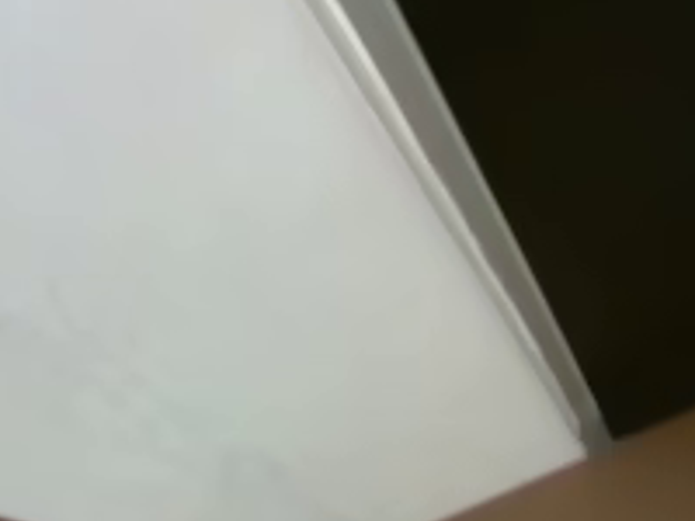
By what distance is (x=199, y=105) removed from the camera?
457mm

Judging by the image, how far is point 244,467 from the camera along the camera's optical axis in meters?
0.822

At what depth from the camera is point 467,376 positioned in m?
0.825

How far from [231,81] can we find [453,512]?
77.6 centimetres

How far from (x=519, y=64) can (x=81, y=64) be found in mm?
314

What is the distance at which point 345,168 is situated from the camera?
53.4 cm

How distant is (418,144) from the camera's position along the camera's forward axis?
21.09 inches

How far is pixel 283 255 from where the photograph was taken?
580 millimetres

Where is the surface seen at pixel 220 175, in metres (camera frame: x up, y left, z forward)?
(0.036, 0.056, 0.504)

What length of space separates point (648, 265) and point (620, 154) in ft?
0.552

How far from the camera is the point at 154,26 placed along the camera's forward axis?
41.1cm

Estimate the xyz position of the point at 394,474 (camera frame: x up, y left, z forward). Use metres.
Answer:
(-0.186, -0.040, 0.965)

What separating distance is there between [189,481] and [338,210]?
323 millimetres

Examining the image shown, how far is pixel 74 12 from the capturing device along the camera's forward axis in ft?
1.290

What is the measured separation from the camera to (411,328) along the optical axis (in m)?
0.716

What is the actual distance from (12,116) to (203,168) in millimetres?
94

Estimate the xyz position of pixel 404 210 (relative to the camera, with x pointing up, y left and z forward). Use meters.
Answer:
(0.024, -0.029, 0.587)

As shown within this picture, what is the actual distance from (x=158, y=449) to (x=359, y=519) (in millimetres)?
358
